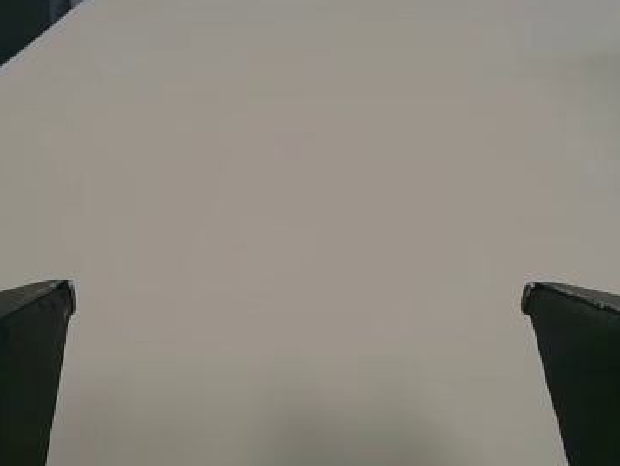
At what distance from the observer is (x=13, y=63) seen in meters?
0.426

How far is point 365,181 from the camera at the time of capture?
0.257m

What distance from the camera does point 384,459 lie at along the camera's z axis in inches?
5.19

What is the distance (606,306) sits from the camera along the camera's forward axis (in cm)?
8.7

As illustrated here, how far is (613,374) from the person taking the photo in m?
0.085
